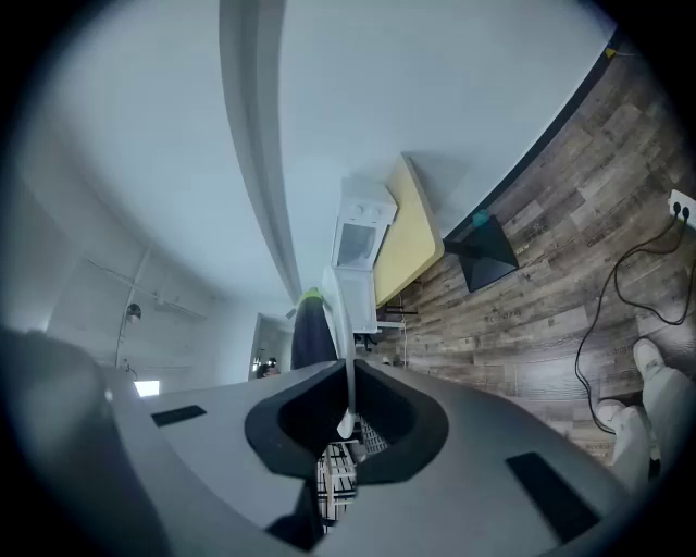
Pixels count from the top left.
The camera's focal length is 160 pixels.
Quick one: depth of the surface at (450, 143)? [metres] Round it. Approx. 0.60 metres.
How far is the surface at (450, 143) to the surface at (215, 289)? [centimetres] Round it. Approx. 326 centimetres.
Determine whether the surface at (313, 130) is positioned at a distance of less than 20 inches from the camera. No.
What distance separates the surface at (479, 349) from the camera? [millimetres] Approx. 892 millimetres.
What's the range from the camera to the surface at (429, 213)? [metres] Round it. Approx. 0.49 metres.
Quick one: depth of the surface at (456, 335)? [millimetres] Approx. 1122 millimetres.
